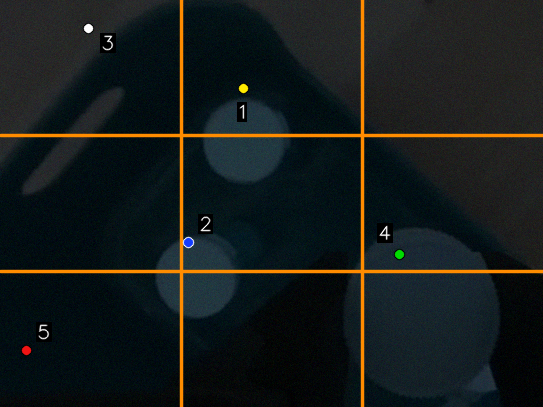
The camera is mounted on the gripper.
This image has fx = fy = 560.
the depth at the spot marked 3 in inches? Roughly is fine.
~10 inches

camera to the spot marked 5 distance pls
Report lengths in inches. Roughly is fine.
~8 inches

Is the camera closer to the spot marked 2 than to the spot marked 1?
Yes

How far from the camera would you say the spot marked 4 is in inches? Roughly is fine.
~4 inches

